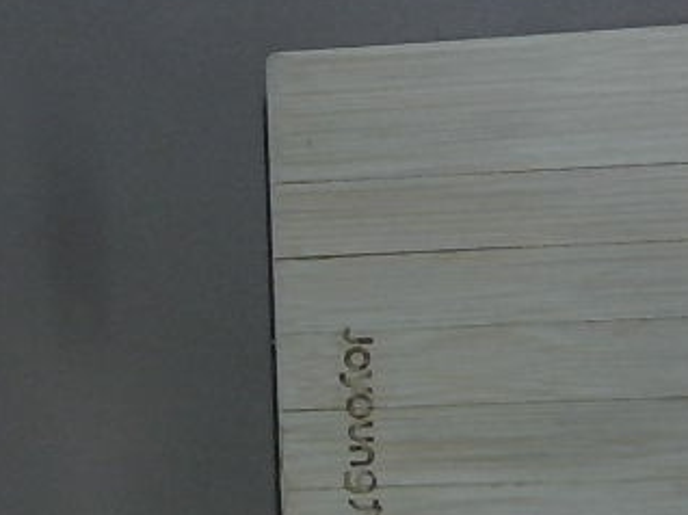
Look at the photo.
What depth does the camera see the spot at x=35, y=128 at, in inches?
Its depth is about 12.6 in.
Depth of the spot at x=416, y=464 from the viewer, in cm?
The depth is 29.5 cm.
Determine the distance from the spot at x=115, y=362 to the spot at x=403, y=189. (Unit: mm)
The distance is about 105 mm.
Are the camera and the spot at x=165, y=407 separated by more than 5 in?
Yes.
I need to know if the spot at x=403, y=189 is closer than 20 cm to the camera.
No.
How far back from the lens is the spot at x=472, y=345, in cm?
Roughly 29.6 cm.
